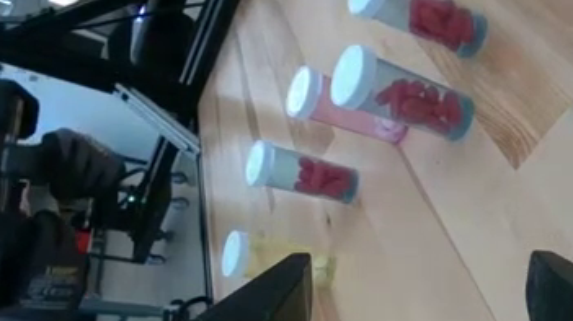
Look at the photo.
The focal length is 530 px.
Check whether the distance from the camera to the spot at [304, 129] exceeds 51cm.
Nope
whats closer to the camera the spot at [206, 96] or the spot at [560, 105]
spot at [560, 105]
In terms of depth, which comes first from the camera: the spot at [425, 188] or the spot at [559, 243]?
spot at [559, 243]
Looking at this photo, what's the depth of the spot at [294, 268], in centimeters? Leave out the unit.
10
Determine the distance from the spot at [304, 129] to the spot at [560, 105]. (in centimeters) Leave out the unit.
24
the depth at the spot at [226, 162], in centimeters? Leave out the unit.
59
